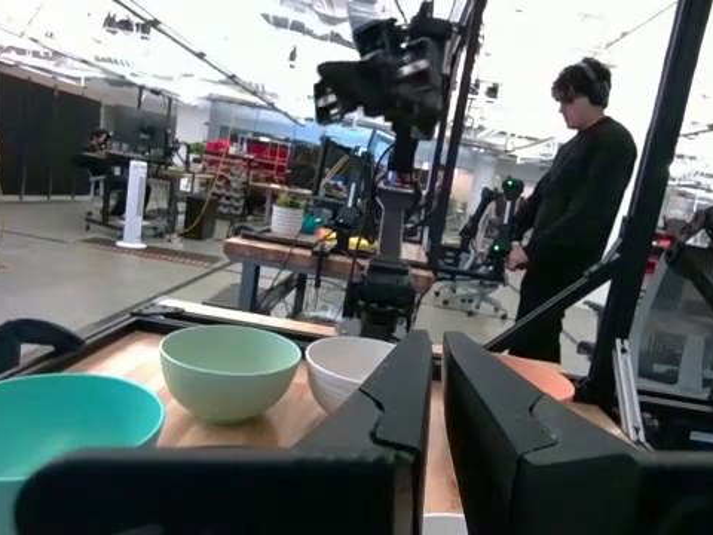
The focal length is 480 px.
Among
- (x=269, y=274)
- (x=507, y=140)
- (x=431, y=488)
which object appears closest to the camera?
(x=431, y=488)

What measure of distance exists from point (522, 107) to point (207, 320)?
443.4 centimetres

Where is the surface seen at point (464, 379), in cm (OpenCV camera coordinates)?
(1.8, 1.9, 8.0)

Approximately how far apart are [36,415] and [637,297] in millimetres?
745

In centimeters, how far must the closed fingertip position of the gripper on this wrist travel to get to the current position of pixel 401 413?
4.3

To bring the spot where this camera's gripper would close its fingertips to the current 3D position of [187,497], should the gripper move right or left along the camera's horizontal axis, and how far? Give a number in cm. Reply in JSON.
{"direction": "left", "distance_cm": 3.2}

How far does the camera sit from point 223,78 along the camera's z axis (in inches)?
200.88

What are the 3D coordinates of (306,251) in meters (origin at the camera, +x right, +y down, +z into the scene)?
(-0.185, -0.059, 1.864)

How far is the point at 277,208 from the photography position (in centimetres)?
218.8

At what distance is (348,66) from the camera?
0.54 metres

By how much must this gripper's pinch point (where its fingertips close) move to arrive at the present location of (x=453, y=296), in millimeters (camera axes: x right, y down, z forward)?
(810, 225, 3920)

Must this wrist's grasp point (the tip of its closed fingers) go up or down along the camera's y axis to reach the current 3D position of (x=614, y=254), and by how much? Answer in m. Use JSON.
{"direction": "up", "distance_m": 0.039}

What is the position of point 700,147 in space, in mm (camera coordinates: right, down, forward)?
(3244, -1132, 4238)

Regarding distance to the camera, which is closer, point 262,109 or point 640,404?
point 640,404

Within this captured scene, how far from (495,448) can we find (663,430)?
84.0 cm

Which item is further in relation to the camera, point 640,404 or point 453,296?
point 453,296

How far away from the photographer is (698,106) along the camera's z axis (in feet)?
13.47

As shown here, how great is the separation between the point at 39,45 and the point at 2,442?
580.8 centimetres

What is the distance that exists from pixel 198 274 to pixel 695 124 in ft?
15.70

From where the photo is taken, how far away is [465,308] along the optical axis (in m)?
3.94

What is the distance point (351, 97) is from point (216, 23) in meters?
5.13

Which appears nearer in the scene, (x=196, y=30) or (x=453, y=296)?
(x=453, y=296)

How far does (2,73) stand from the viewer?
14.890 feet

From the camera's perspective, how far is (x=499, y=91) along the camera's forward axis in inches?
177.72

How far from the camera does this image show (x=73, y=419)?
0.42 m

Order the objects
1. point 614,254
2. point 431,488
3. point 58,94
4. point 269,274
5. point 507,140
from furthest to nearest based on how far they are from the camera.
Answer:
point 58,94
point 507,140
point 269,274
point 614,254
point 431,488

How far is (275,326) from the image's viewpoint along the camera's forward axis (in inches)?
33.02
